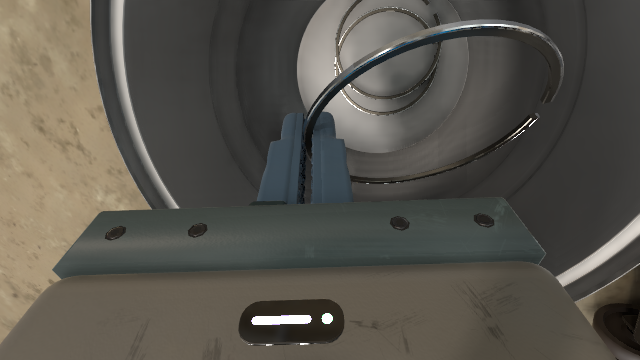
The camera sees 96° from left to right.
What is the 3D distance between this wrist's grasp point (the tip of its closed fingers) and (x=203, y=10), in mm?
107

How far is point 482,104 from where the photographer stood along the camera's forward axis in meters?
0.294

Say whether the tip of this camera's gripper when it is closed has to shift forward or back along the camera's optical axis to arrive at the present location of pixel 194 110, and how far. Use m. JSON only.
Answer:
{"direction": "forward", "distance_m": 0.046}

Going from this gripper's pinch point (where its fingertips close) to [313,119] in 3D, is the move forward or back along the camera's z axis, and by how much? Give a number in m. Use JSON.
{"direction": "back", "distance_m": 0.031}

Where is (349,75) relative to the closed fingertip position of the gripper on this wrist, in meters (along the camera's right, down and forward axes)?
(0.017, -0.011, -0.052)

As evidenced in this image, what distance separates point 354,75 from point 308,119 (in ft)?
0.099

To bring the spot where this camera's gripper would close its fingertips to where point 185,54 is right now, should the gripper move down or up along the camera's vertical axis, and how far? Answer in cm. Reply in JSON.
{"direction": "up", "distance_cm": 5.3}

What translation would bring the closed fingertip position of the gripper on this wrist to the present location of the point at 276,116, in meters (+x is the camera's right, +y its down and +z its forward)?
(-0.042, -0.041, 0.158)

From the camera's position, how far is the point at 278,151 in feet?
0.406

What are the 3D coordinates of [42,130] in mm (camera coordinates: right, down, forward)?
(-477, -85, 501)

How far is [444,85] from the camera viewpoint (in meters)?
0.348

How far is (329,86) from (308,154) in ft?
0.161

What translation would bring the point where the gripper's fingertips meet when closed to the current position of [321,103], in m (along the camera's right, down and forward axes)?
(0.006, -0.004, -0.040)

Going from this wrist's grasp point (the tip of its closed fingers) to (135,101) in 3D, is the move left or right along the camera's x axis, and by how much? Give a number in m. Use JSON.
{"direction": "left", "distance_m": 0.099}

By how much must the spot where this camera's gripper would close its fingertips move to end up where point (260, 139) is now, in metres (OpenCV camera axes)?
(-0.052, -0.011, 0.120)

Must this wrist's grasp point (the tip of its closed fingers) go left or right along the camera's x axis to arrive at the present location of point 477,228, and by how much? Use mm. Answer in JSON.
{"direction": "right", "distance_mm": 44}

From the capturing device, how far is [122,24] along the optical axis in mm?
145

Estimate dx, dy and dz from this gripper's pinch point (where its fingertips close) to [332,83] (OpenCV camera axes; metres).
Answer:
(0.011, -0.009, -0.048)

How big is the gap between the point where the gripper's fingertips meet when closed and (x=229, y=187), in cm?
9.9
